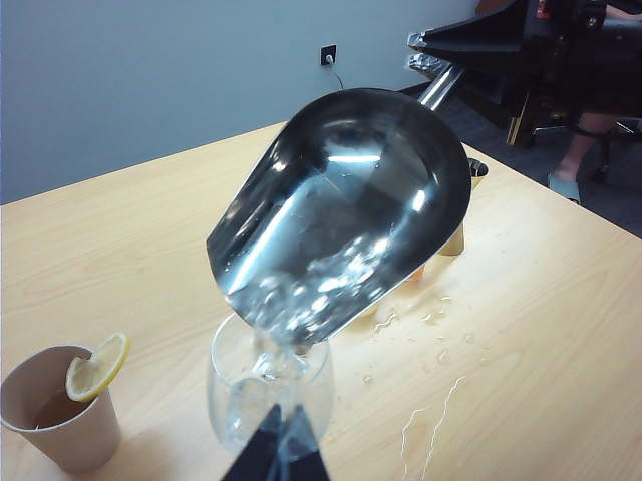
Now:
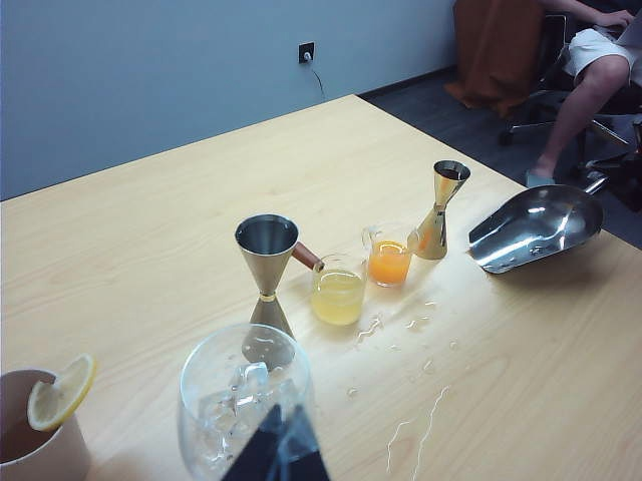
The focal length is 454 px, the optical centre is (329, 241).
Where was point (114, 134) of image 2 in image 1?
[141, 134]
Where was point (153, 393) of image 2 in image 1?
[180, 374]
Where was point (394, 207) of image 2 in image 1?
hidden
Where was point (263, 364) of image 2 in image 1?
moved
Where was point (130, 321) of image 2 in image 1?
[159, 307]
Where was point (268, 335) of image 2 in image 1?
moved
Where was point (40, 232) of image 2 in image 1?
[75, 224]
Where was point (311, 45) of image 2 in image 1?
[333, 48]
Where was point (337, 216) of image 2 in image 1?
hidden
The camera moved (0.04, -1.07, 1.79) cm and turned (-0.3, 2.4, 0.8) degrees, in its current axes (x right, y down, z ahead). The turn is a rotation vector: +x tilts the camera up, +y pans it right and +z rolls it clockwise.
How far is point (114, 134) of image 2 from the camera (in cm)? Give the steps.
Same point in image 1: (141, 134)
Lens distortion: small
Corrected for the turn = (141, 134) rotated by (0.3, -2.4, -0.8) degrees = (117, 132)
Shift in x = 117 - 114 = 3 px, too small to triangulate
Depth: about 180.5 cm
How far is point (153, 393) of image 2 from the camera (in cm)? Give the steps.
Same point in image 1: (180, 374)
Lens distortion: small
Corrected for the turn = (180, 374) rotated by (0.3, -2.4, -0.8) degrees = (161, 376)
Shift in y = 376 - 393 = -17 px
Pixels from centre = 376 - 241 = 135 px
Depth = (focal length * move down - pixels from centre * move ahead) / shift = (454 * (-1.07) - 135 * 1.79) / (-17) = (-485.78 - 241.65) / (-17) = -727.43 / (-17) = 42.8 cm
